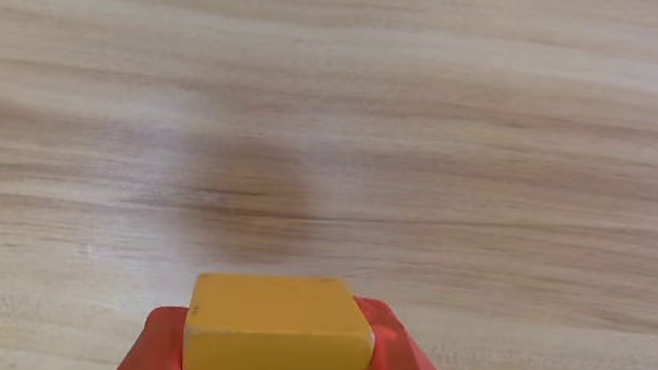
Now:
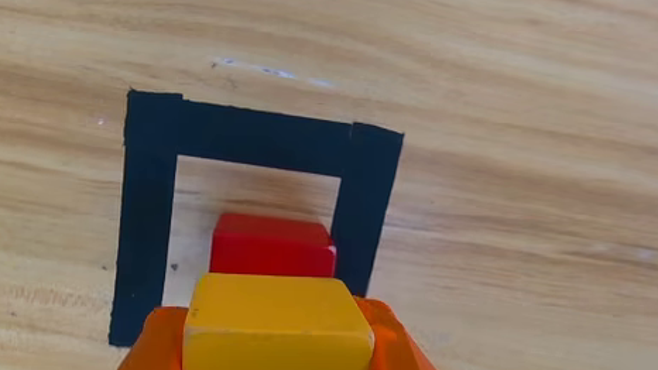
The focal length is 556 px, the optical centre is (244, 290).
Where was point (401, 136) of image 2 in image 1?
out of view
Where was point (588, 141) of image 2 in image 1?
[112, 76]
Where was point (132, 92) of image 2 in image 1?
out of view
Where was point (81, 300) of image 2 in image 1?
out of view
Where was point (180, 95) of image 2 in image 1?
out of view
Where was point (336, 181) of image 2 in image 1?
out of view
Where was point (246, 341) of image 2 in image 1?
moved
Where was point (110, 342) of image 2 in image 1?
out of view
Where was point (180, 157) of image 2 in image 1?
out of view
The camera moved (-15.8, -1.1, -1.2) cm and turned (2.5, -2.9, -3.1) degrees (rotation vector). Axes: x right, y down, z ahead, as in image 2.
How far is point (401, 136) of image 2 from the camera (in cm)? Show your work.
Same point in image 1: out of view, so can't triangulate
Depth ≈ 20.4 cm
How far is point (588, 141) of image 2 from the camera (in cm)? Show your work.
Same point in image 1: (112, 76)
Lens distortion: small
Corrected for the turn = (112, 76) rotated by (-2.5, 2.9, 3.1) degrees = (154, 100)
Disparity in x = 154 − 588 = -434 px
Pixels from centre = 154 − 244 = -90 px
Depth = (focal length × move right − pixels from centre × move ahead) ÷ disparity = (556 × (-15.8) − (-90) × (-1.2)) ÷ (-434) = (-8784.8 − 108) ÷ (-434) = -8892.8 ÷ (-434) = 20.5 cm
